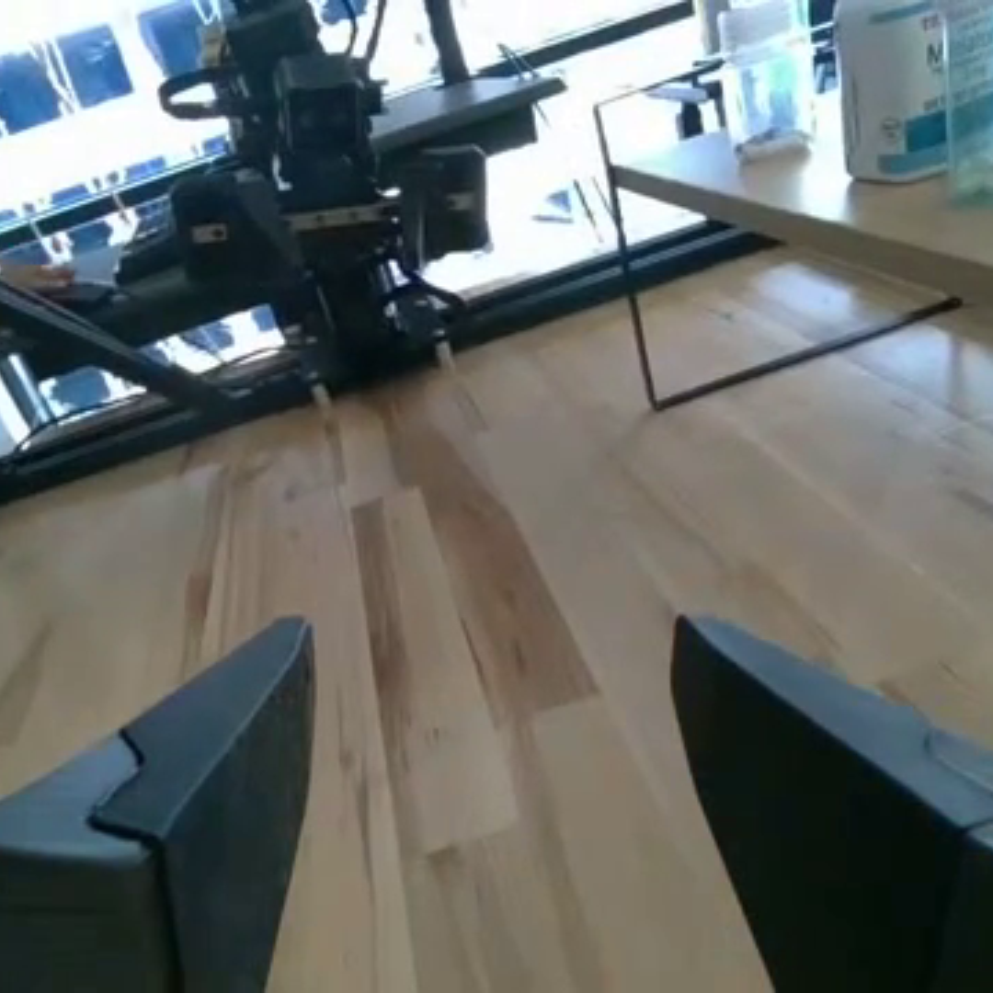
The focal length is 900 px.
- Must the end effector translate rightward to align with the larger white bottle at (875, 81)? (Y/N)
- Y
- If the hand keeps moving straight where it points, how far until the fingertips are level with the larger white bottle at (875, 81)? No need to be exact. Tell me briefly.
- 23 cm more.
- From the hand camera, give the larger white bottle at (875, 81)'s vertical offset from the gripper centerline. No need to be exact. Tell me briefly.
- Should be 8 cm up.
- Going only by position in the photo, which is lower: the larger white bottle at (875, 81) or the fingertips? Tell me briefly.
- The fingertips are lower in the photo.
